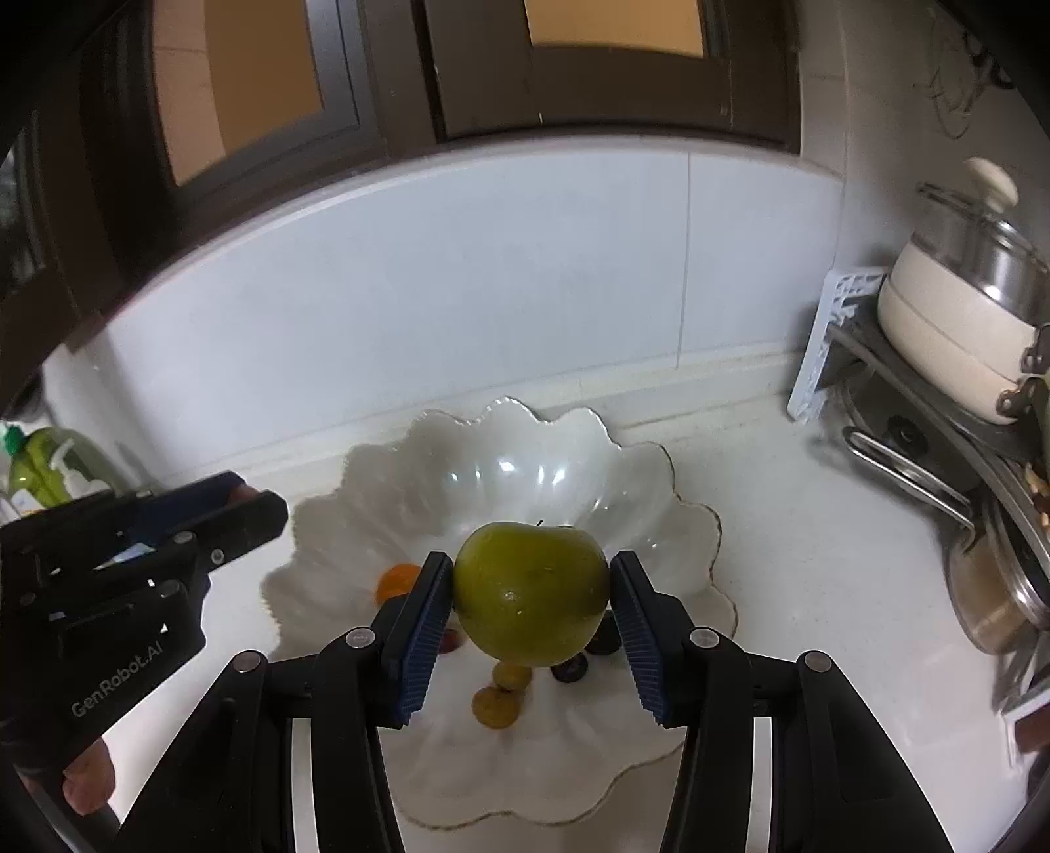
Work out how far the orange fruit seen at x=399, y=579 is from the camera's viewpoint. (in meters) That's 0.242 meters.
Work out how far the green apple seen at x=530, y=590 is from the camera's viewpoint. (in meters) That's 0.101 meters.
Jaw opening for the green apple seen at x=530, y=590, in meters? My estimate is 0.044 meters.
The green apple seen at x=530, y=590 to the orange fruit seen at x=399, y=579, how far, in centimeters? My estimate is 17.1 centimeters.
